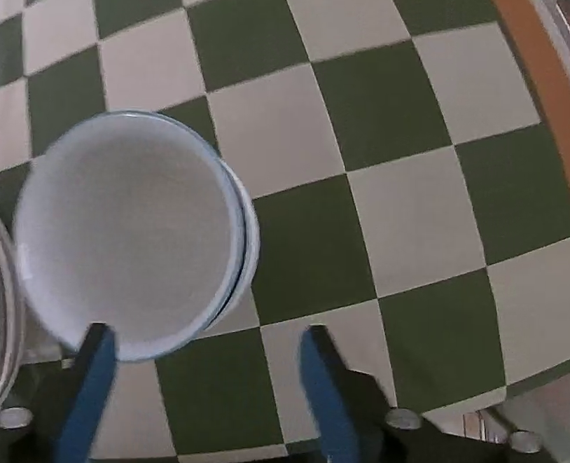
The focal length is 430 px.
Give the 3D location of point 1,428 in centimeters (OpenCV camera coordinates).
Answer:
(-4.9, 3.6, 5.9)

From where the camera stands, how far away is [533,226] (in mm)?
269

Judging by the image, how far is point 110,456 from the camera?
0.922ft

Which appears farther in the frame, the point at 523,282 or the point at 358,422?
the point at 523,282

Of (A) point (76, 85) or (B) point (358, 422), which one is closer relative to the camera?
(B) point (358, 422)

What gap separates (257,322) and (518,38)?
29.1 centimetres

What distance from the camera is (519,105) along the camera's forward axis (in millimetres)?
275

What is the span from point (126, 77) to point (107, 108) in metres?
0.03

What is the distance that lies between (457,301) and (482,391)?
6.7cm

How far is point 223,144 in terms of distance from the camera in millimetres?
291

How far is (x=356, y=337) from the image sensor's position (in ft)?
0.90

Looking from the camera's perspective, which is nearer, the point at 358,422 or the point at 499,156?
the point at 358,422

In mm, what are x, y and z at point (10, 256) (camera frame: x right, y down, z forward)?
(-203, 19, 276)

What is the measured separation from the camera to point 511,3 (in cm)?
28.1

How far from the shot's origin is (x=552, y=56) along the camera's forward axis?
275 millimetres

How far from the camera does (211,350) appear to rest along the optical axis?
0.28m

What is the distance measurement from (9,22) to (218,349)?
0.36 m

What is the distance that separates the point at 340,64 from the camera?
287 mm

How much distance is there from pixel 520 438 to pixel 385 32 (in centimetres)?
28.2

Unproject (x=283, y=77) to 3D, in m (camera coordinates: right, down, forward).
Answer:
(0.001, -0.107, 0.289)

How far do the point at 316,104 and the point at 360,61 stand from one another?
0.150 feet
